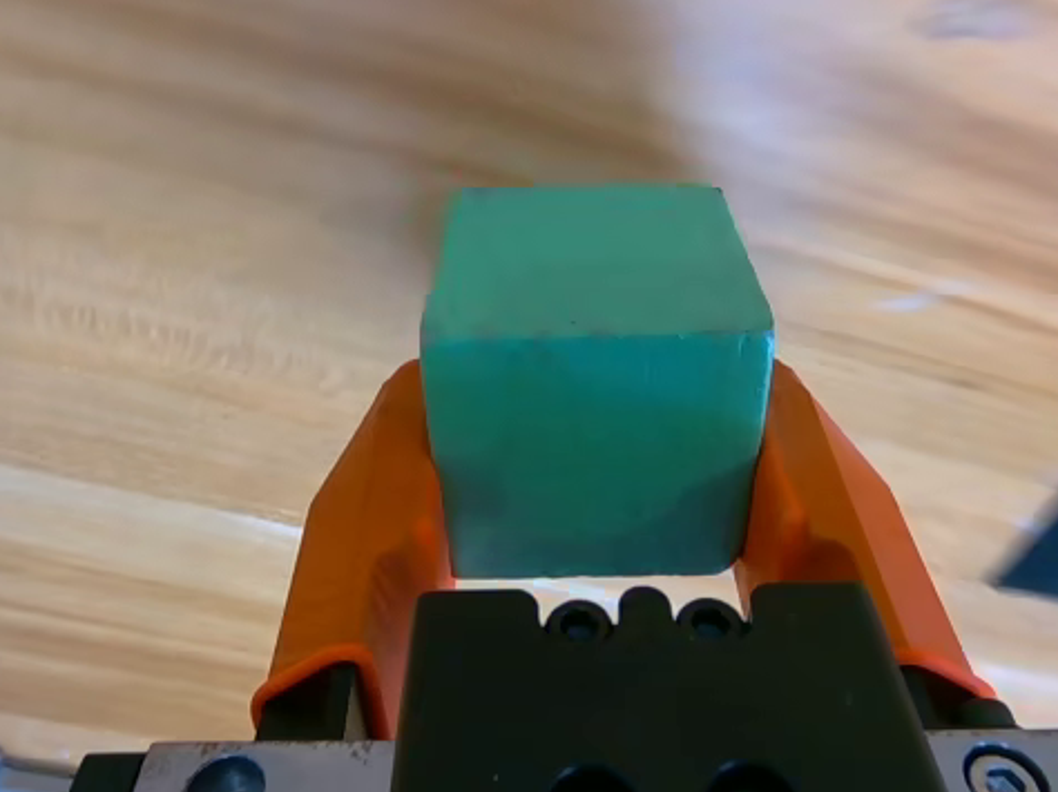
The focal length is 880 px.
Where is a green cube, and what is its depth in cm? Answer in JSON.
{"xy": [594, 335], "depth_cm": 10.0}
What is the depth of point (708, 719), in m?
0.07
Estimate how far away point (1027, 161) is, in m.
0.16
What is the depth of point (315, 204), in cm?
16.1
